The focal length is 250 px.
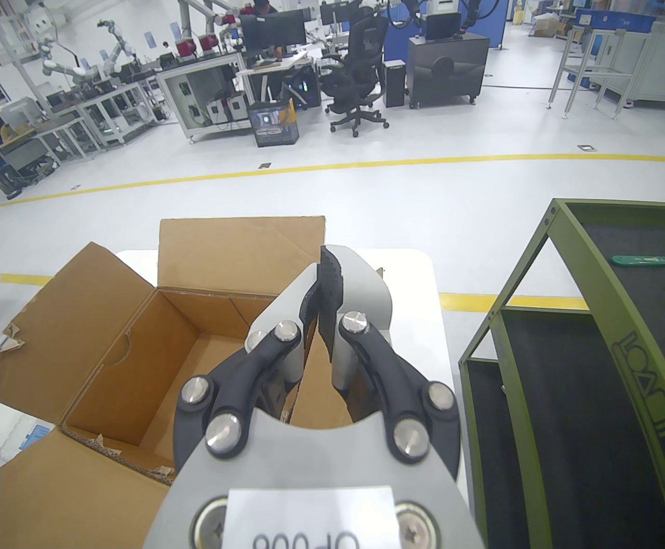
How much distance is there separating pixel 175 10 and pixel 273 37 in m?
2.802

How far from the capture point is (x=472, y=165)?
1968 mm

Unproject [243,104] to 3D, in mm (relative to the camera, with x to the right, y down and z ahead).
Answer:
(-965, -1987, 3020)

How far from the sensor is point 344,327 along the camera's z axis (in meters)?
0.088

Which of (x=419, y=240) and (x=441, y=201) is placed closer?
(x=419, y=240)

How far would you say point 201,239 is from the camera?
0.409 m

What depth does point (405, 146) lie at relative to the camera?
2.338m

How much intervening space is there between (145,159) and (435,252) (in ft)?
12.658

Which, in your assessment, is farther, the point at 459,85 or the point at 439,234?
the point at 459,85

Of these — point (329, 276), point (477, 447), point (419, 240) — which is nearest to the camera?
point (329, 276)

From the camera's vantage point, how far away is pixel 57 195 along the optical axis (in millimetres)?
3022

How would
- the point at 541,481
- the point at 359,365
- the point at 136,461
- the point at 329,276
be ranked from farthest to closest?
the point at 541,481, the point at 136,461, the point at 329,276, the point at 359,365

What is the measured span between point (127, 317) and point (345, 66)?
294.6cm

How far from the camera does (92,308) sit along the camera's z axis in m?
0.345

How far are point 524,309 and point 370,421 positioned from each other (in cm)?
75.8

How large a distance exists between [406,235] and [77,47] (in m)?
6.405

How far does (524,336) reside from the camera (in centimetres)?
58.4

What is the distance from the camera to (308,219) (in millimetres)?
359

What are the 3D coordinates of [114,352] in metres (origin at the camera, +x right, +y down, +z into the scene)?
(-0.311, 0.131, 0.362)

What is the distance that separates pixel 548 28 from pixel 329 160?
605.7 centimetres

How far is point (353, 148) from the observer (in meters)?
2.488

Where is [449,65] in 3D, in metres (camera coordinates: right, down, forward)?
(1.495, -2.317, 2.699)

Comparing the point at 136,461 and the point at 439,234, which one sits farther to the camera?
the point at 439,234
